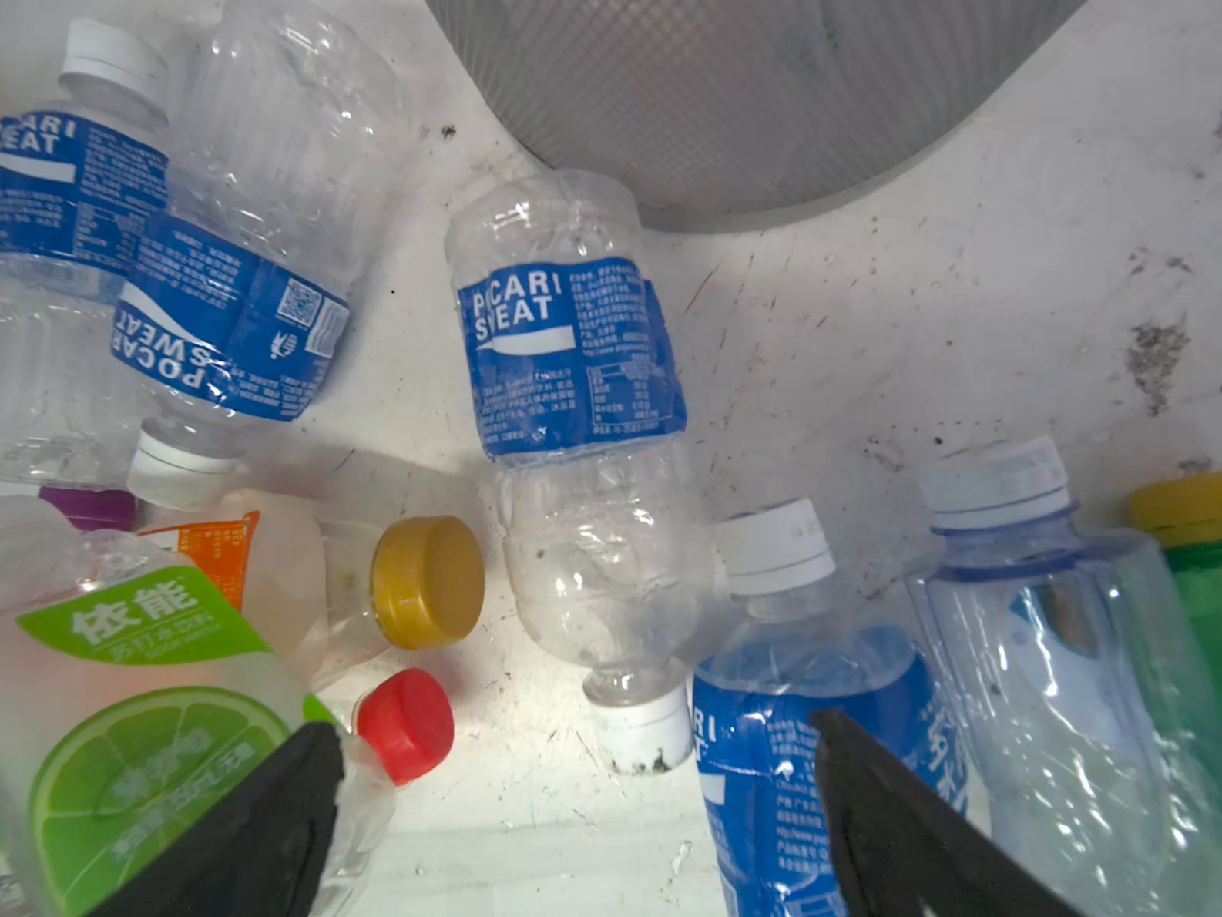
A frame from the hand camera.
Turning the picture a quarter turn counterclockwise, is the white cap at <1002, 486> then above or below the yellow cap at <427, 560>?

Above.

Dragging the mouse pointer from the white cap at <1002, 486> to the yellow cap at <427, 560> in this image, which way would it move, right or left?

Left.

